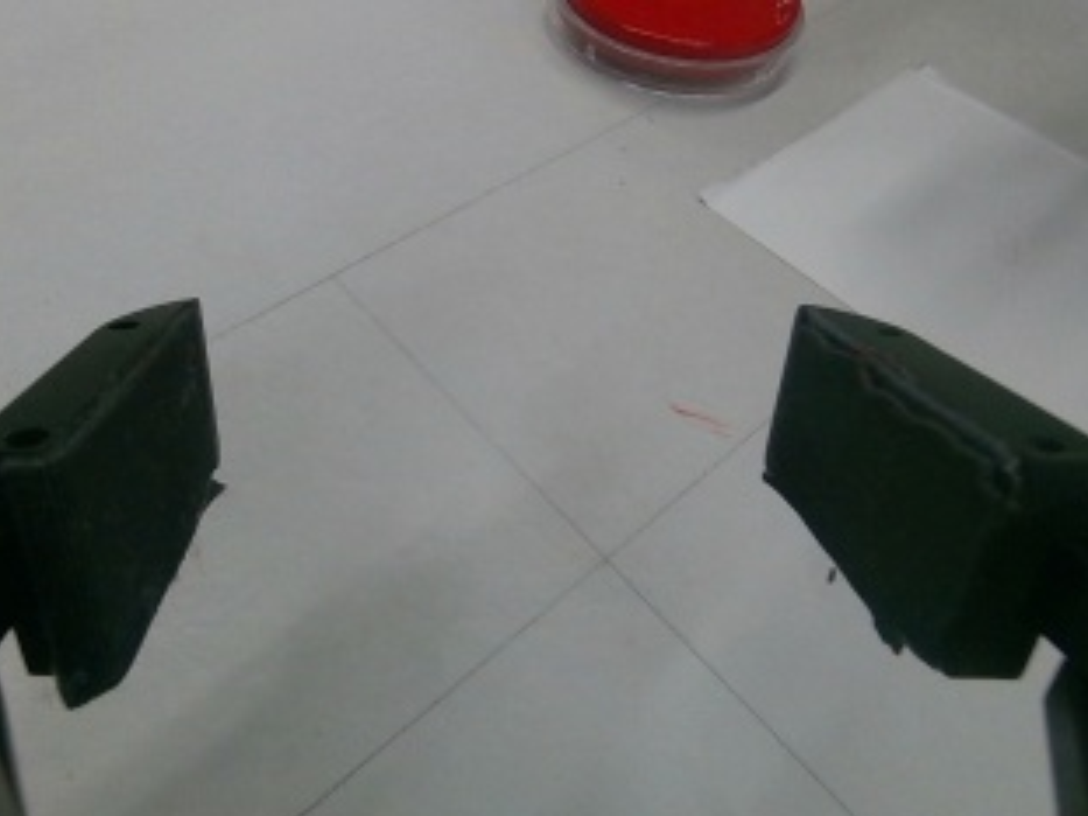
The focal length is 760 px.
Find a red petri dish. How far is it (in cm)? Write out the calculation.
Location: (694, 47)
Edges: (568, 47), (788, 47)
Size in the image = 788 - 568 = 220 px
Actual size ~ 6.6 cm
Distance from the camera = focal length * actual size / size in the image = 760 * 6.6 / 220 = 22.8 cm
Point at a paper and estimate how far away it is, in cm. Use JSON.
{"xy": [956, 225], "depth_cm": 20.4}
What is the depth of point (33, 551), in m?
0.064
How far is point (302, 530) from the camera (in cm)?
14.4
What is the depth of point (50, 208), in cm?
18.6
